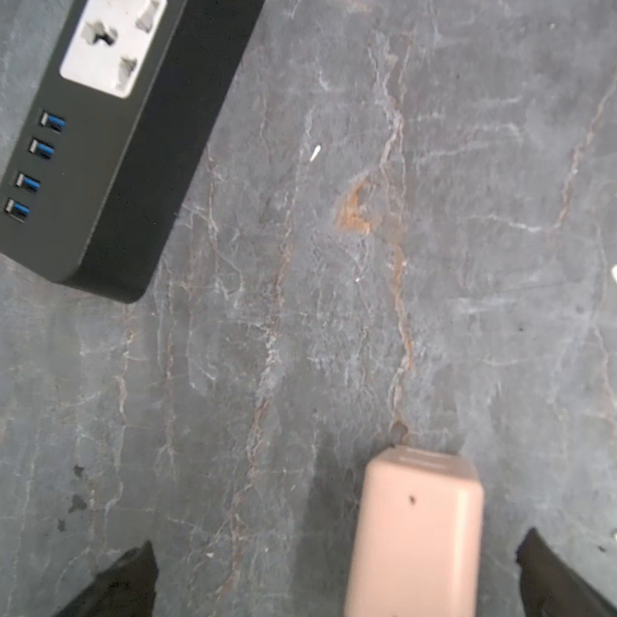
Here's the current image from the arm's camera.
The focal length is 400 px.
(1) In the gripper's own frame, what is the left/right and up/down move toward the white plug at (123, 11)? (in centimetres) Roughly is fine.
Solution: Left 7 centimetres / up 12 centimetres.
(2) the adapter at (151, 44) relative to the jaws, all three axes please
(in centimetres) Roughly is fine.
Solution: Left 6 centimetres / up 11 centimetres / forward 9 centimetres.
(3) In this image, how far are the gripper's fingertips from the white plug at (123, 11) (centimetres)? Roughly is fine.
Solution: 17 centimetres.
